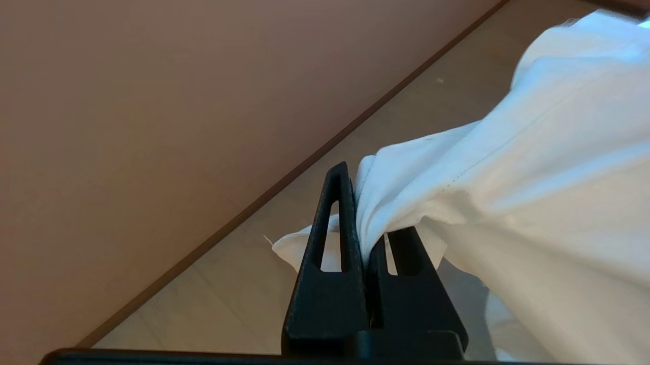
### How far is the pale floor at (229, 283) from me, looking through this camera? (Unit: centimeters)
Maybe 102.1 centimeters.

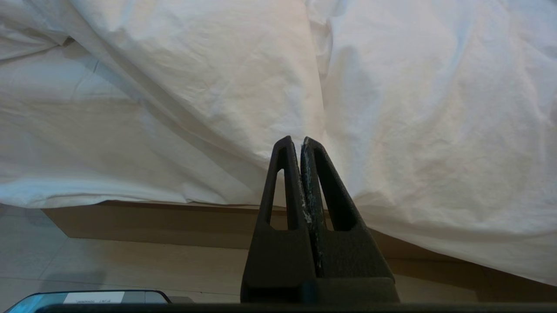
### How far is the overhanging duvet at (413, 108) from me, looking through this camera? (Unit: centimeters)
Maybe 33.3 centimeters.

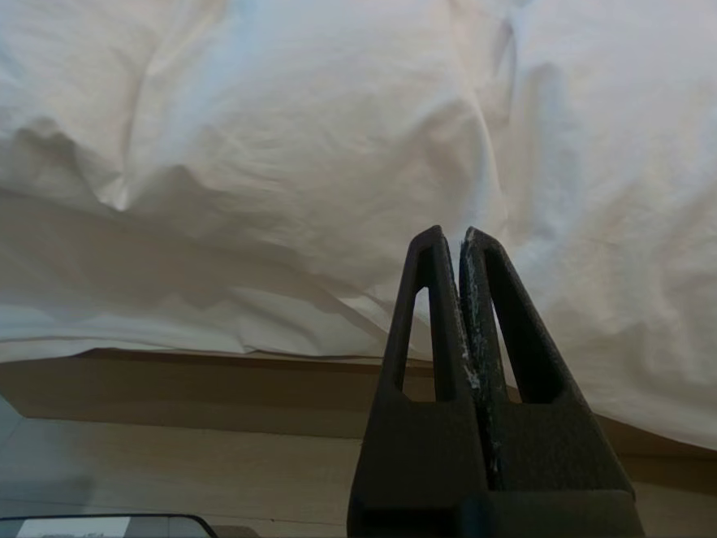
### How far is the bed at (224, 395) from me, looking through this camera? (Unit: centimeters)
Maybe 72.5 centimeters.

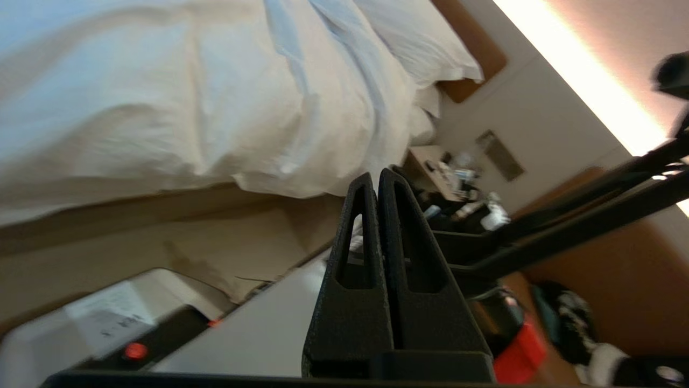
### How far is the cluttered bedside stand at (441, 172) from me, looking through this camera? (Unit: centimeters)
Maybe 133.5 centimeters.

